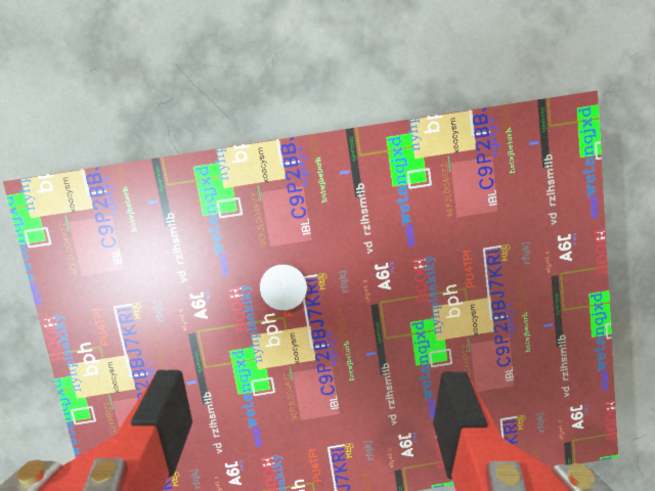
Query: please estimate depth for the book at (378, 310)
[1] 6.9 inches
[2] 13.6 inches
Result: [1] 6.9 inches
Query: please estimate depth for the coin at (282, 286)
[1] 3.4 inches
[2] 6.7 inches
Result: [2] 6.7 inches
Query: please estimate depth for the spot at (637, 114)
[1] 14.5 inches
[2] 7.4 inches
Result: [2] 7.4 inches
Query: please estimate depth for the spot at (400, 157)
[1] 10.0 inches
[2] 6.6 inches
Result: [2] 6.6 inches
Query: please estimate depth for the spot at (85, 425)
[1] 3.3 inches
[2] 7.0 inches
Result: [2] 7.0 inches
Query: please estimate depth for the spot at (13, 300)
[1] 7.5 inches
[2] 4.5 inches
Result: [1] 7.5 inches
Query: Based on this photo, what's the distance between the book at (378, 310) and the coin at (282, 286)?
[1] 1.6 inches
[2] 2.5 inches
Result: [1] 1.6 inches
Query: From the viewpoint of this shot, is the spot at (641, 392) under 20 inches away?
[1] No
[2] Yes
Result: [2] Yes
